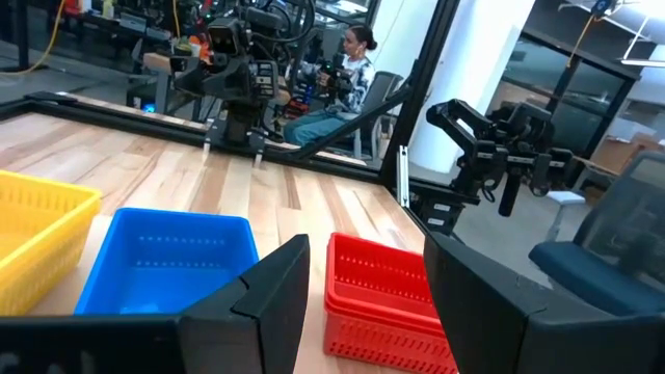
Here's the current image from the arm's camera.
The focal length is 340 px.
**Question:** how should the end effector move to reach the red basket at <384, 331>, relative to itself
Report lengths in cm. Tell me briefly.
**Answer:** I'd say 3.1 cm to the right, 15.2 cm down and 12.8 cm forward.

**Question:** If you want to line up with the yellow basket at <49, 209>, is it a left or a right move? Tell me briefly.
**Answer:** I'm going with left.

**Question:** The blue basket at <174, 254>, left of the hand or right of it? Tell me briefly.
**Answer:** Hmm, left.

**Question:** Estimate the camera's range to the blue basket at <174, 254>. Report lengths in cm. Tell me briefly.
**Answer:** The depth is 32.1 cm.

